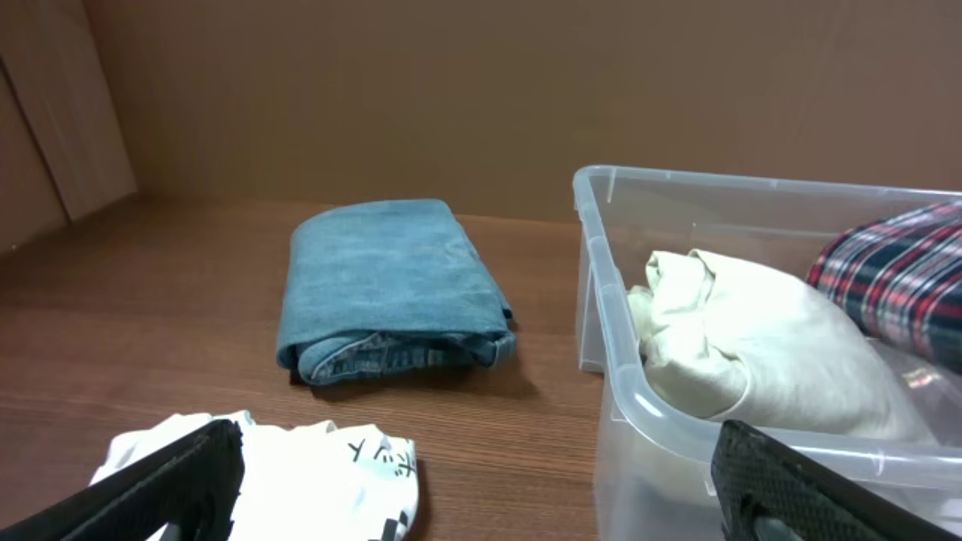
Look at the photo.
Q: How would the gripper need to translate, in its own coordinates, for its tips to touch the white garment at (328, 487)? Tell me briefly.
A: It needs 77 millimeters to the left, 132 millimeters down and 100 millimeters forward.
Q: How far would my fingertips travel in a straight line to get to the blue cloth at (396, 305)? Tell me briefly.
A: The fingertips are 266 millimeters from the blue cloth at (396, 305).
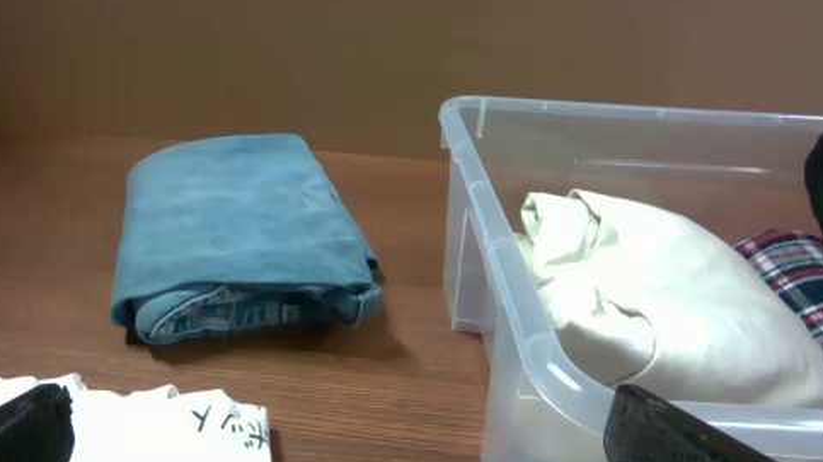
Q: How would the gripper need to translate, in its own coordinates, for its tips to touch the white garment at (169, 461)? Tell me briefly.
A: It needs 77 millimeters to the left, 131 millimeters down and 100 millimeters forward.
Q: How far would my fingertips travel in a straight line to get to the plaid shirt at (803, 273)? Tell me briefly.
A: The fingertips are 368 millimeters from the plaid shirt at (803, 273).
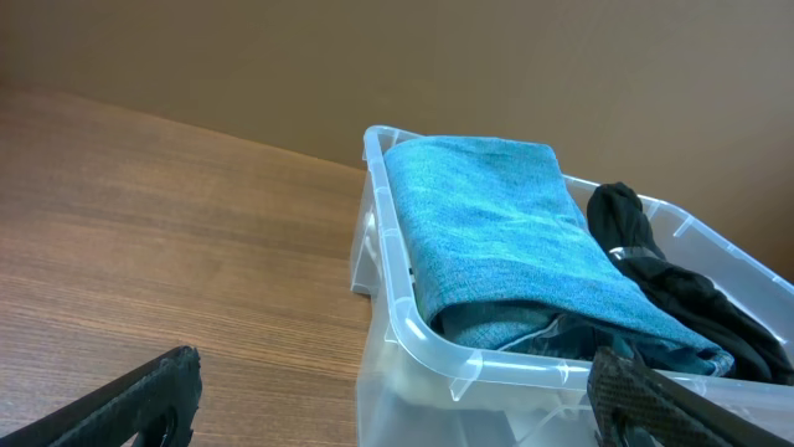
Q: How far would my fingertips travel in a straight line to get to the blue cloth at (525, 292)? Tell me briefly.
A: The fingertips are 133 millimeters from the blue cloth at (525, 292).
